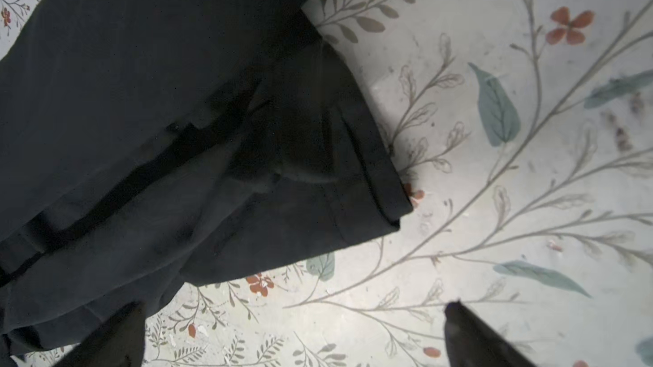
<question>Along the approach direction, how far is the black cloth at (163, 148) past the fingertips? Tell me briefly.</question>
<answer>4.3 inches.</answer>
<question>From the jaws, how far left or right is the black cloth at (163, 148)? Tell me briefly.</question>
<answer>3.2 inches left, roughly.</answer>
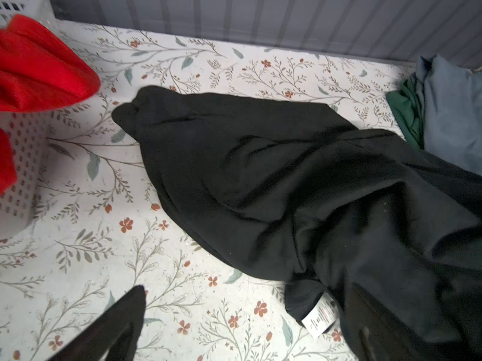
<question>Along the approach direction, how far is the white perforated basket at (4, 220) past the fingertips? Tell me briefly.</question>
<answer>4.1 inches.</answer>
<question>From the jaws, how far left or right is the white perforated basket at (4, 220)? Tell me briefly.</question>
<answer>9.3 inches left, roughly.</answer>
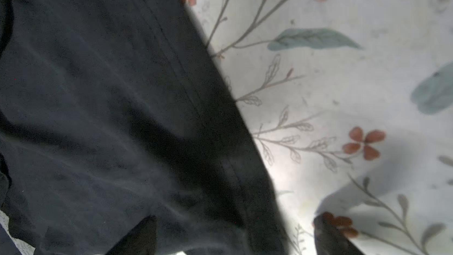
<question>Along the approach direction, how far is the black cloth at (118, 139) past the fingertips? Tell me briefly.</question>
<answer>1.6 inches.</answer>
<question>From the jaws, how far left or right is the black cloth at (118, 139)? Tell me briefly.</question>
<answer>2.9 inches left, roughly.</answer>
